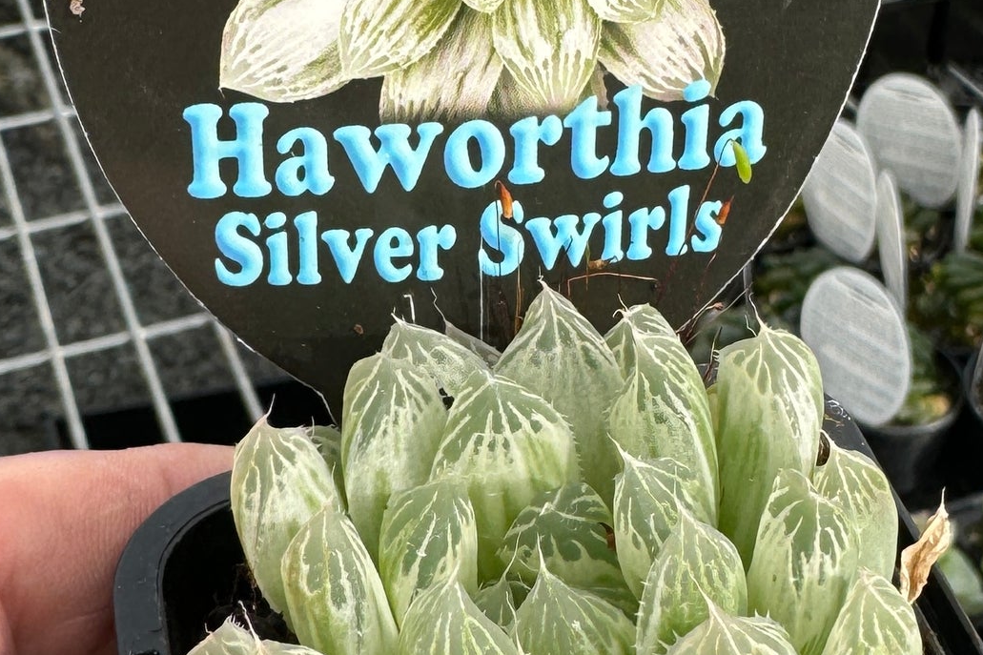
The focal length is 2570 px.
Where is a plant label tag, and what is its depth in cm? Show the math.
Position in the image: (858, 343)
Edge pixels: (831, 267), (886, 423)
Apparent size = √((886 − 831)² + (423 − 267)²) = 165 px
Actual size ≈ 5.0 cm
Depth = focal length × actual size ÷ apparent size = 2570 × 5.0 ÷ 165 = 77.9 cm
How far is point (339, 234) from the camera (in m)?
0.458
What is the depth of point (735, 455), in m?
0.424
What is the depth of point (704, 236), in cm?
47.9
